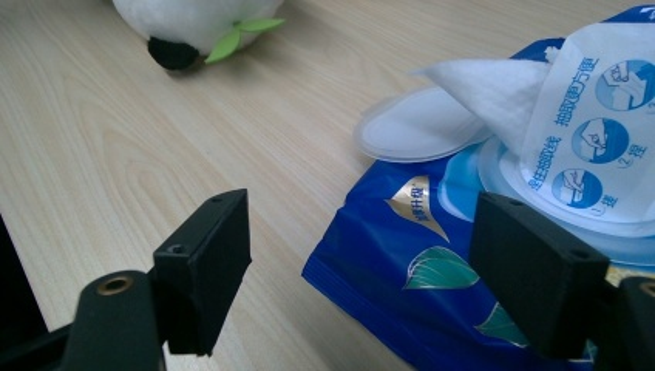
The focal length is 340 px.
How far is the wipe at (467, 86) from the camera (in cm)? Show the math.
Physical size ≈ 4.5 cm
Edge pixels: (420, 70), (531, 109)
Size in pixels = sqrt((531 - 420)^2 + (109 - 70)^2) = 118 px
Distance from the camera = focal length * physical size / size in pixels = 340 * 4.5 / 118 = 13.0 cm
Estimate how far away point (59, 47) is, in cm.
28.8
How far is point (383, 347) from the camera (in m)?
0.14
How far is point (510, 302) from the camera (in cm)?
7.9
